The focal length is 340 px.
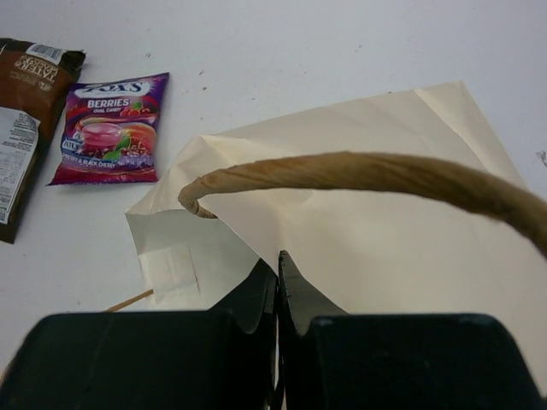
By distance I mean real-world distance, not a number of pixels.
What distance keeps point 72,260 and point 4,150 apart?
16.2 cm

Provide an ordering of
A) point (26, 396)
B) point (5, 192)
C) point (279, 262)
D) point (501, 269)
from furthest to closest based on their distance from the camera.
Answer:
point (5, 192) → point (501, 269) → point (279, 262) → point (26, 396)

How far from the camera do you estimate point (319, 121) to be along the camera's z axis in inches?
16.70

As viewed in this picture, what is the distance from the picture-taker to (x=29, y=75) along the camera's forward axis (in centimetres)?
42.8

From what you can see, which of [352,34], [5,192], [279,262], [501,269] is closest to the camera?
[279,262]

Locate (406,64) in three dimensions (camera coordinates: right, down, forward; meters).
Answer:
(0.168, -0.195, 0.445)

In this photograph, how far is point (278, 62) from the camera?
0.462 m

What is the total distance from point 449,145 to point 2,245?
56.5cm

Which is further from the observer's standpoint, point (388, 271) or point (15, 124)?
point (15, 124)

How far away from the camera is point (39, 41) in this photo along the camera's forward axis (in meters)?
0.509

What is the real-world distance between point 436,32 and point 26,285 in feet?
2.032

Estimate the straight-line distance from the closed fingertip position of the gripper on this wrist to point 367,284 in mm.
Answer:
234

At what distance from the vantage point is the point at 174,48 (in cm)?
48.4

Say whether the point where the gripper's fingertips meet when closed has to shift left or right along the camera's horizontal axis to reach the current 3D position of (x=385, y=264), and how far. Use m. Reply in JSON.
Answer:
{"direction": "right", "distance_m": 0.115}

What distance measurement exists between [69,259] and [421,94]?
0.486 meters

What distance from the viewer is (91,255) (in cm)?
40.3

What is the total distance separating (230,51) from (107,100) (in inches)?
7.05

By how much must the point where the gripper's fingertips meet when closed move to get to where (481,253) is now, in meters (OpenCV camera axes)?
(0.217, 0.028, 0.207)

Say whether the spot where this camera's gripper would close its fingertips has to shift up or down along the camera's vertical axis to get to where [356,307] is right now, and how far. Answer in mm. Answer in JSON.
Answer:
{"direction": "down", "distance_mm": 84}

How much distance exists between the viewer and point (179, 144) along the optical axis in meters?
0.436

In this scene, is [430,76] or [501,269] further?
[430,76]

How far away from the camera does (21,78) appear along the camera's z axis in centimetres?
42.5

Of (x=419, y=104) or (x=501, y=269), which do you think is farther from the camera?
(x=419, y=104)

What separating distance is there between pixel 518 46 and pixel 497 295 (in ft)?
1.093

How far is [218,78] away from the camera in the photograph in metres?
0.463

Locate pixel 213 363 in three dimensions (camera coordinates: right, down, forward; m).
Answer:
(-0.006, 0.014, 0.031)

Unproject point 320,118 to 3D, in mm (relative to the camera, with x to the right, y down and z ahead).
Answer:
(51, -117, 426)
